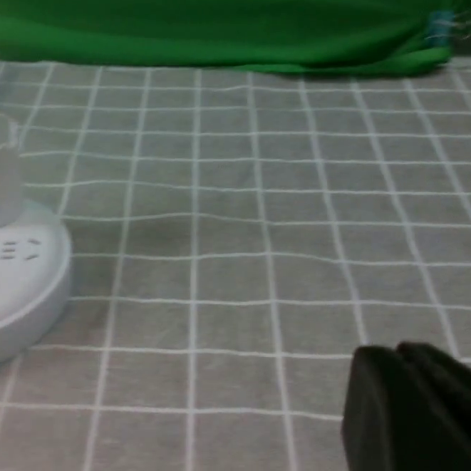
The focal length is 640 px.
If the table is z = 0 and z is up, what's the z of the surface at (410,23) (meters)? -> 0.046
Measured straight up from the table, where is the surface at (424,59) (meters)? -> 0.018
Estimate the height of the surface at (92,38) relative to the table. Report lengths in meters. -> 0.022
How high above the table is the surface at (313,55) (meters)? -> 0.016
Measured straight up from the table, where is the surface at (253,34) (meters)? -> 0.030
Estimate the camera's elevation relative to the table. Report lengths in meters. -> 0.286
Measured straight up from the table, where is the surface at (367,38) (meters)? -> 0.033
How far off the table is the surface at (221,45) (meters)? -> 0.019
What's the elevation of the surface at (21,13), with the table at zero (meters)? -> 0.042
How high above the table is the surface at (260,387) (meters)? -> 0.000
